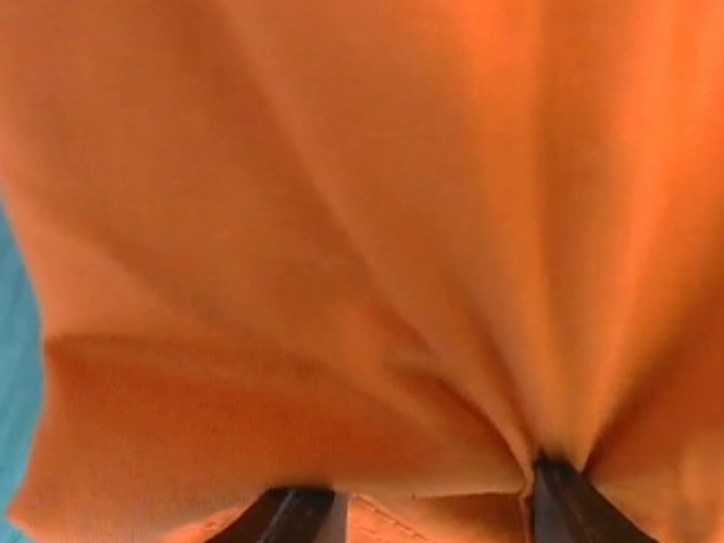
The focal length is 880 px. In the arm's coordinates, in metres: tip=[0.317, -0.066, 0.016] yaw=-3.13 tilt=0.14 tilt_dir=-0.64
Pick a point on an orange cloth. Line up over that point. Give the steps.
Orange cloth: at (713, 165)
Where the gripper would land: (436, 472)
Error right in the image ≈ 0.035 m
Error up in the image ≈ 0.060 m
Image right, in the arm's axes = (cos(yaw), sin(yaw)) = (cos(-3.13), sin(-3.13)) = (-1.000, -0.012)
Image up, in the arm's axes = (-sin(yaw), cos(yaw)) = (0.012, -1.000)
Move = error right × image right + error up × image up = 0.035 × (-1.000, -0.012) + 0.060 × (0.012, -1.000) = (-0.034, -0.060) m
Goal = tip + move = (0.317, -0.066) + (-0.034, -0.060) = (0.283, -0.126) m
Distance to move = √((-0.034)² + (-0.060)²) = 0.069 m
Already lined up (within 0.02 m)? 0.069 ≥ 0.02, so no
